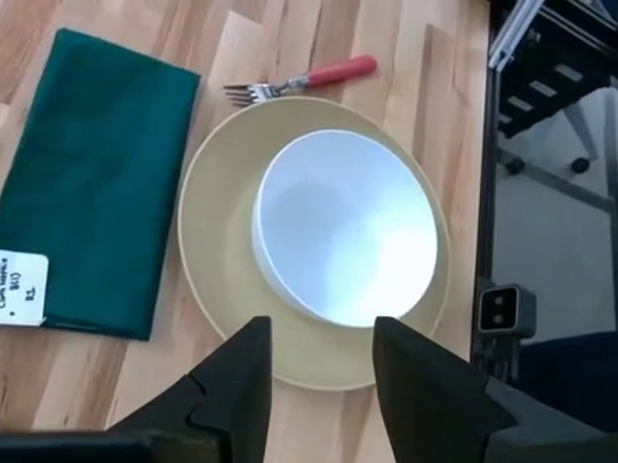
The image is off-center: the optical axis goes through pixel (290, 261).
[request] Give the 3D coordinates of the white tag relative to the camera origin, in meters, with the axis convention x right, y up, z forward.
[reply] (-0.182, -0.006, 0.309)
